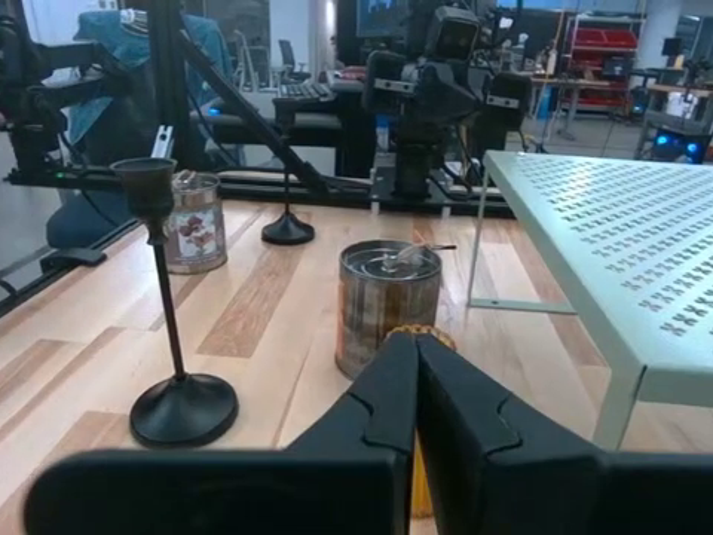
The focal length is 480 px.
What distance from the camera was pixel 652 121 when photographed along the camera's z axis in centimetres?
433.3

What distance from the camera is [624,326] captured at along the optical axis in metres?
0.16

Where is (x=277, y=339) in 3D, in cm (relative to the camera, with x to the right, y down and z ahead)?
(-6.7, 6.2, 41.3)

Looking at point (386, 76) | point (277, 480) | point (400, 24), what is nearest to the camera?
point (277, 480)

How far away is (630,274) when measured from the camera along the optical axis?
193 mm

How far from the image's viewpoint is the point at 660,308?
0.548 feet

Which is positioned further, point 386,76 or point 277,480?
point 386,76

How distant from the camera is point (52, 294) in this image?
1.538 feet

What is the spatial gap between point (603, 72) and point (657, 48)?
46.5 cm

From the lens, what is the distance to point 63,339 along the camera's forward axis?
39.9 centimetres

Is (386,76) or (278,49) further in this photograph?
(278,49)

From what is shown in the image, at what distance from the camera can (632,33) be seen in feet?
13.89

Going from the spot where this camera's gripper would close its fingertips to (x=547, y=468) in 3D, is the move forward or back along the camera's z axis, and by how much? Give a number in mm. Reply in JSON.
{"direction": "back", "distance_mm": 66}

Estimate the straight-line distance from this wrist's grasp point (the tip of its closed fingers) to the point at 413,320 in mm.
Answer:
234

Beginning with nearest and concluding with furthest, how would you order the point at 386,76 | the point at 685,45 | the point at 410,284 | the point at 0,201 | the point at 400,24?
the point at 410,284 → the point at 386,76 → the point at 400,24 → the point at 0,201 → the point at 685,45

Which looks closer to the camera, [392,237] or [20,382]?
[20,382]

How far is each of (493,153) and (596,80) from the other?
15.694 feet

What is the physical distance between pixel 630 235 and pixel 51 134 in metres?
0.85

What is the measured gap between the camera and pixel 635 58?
4.30 m

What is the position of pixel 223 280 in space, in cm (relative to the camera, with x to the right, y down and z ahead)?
(-13.9, 1.3, 50.9)

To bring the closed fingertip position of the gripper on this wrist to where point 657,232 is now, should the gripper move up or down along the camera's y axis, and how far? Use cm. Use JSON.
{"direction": "up", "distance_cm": 3.7}

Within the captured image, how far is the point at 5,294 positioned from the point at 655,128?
515.0cm

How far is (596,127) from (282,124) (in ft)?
14.37

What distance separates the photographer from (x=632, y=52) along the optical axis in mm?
4269

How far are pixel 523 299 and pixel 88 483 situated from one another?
501 mm

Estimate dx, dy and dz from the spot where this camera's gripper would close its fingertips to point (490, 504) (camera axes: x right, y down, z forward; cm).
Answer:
(0.3, 0.9, -5.2)

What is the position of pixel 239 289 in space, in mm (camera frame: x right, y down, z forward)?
(-118, 22, 493)
